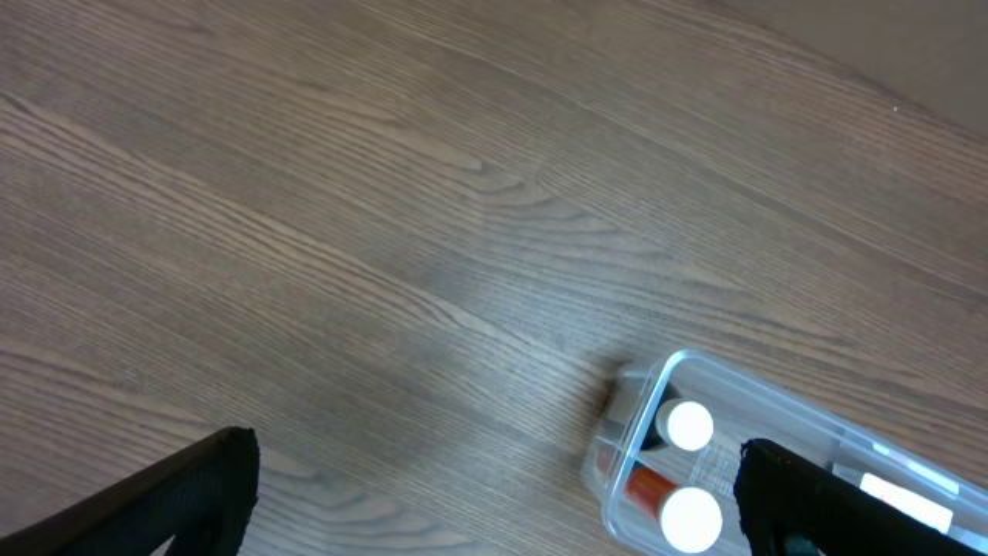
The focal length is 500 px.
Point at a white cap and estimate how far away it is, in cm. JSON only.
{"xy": [690, 519], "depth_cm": 27.5}
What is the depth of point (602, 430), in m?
0.409
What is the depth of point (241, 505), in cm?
9.1
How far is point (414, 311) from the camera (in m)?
0.411
